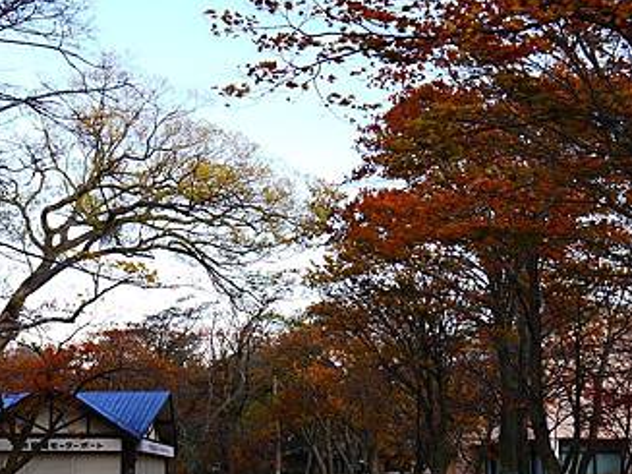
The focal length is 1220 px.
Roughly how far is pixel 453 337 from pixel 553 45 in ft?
60.0

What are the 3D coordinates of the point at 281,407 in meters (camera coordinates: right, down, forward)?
(-1.76, 8.60, 61.53)

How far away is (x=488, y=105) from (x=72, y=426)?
91.6 feet

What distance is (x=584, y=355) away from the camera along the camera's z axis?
35.0 metres

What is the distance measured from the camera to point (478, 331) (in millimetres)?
30228

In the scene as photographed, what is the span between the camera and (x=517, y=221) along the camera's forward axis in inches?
688

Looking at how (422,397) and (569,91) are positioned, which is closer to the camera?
(569,91)

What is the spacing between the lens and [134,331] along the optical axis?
4617cm

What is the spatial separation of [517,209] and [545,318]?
1332 centimetres

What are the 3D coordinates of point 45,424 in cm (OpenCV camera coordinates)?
(-839, 582, 3731)

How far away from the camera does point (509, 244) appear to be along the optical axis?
18794 millimetres

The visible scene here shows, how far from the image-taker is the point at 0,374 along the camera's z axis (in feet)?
94.2

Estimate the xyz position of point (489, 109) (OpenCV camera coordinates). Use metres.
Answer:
(1.72, -1.26, 12.28)

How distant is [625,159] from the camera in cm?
1208

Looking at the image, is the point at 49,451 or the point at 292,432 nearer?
the point at 49,451

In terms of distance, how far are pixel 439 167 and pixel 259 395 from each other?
155 feet

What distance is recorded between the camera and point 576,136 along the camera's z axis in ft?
41.6

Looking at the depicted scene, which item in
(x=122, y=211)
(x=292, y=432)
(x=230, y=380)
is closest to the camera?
(x=122, y=211)

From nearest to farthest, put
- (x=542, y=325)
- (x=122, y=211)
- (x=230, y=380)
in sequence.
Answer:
(x=122, y=211) < (x=542, y=325) < (x=230, y=380)

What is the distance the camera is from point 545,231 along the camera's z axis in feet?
57.5

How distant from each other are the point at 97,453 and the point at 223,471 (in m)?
19.6

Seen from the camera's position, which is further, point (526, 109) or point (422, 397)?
point (422, 397)

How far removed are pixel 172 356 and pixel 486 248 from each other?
37050 mm
